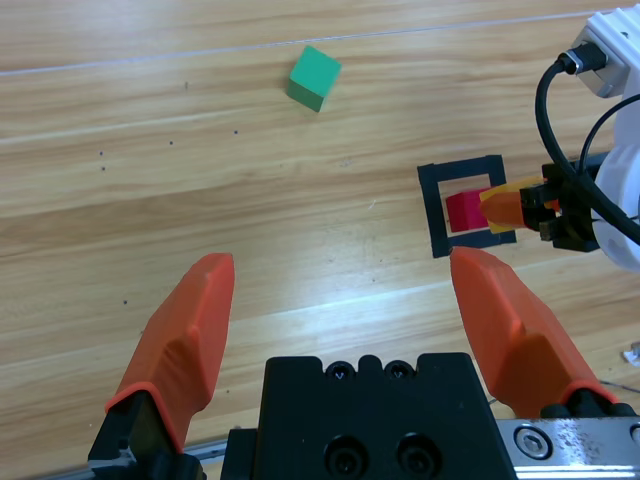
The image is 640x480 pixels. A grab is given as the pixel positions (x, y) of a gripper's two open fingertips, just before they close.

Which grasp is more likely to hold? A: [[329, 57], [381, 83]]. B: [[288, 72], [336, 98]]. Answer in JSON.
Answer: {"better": "B", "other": "slips"}

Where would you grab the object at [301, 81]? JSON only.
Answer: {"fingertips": [[286, 70], [338, 99]]}

